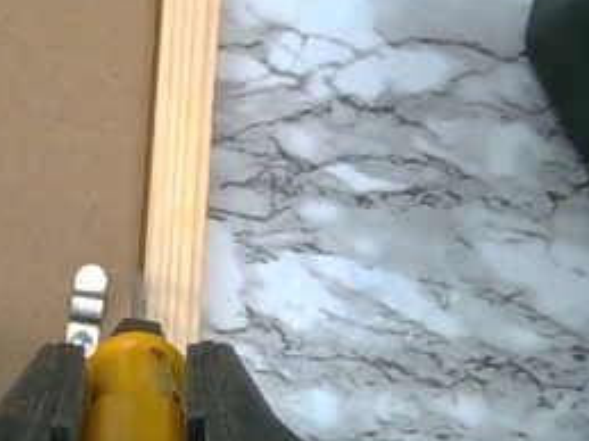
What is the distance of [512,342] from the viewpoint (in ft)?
0.825

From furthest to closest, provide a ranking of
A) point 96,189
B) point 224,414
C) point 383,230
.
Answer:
point 383,230 > point 96,189 > point 224,414

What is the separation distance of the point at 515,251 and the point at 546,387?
0.125 ft

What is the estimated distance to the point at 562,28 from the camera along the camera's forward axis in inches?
9.37

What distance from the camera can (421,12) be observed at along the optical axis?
262 mm

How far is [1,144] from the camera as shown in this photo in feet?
0.729

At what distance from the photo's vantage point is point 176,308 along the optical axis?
221 millimetres

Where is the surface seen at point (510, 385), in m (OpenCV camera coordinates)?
(0.058, 0.045, 0.249)

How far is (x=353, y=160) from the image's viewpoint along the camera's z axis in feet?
0.823

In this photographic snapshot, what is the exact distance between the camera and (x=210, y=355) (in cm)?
13.5

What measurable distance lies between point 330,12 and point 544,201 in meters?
0.080

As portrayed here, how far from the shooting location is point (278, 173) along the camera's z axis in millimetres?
246

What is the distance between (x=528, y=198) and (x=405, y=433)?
0.074 meters

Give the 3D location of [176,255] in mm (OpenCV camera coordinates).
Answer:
(-30, 9, 220)

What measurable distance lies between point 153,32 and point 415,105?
0.248 ft

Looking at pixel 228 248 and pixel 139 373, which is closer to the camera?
pixel 139 373

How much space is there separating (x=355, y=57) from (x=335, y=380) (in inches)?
3.53

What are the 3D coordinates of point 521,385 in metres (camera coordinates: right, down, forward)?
(0.061, 0.045, 0.250)

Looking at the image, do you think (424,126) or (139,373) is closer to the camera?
(139,373)

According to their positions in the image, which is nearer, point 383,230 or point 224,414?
point 224,414

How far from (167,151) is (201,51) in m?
0.030

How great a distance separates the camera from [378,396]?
0.242m

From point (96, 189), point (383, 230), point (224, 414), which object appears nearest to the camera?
point (224, 414)
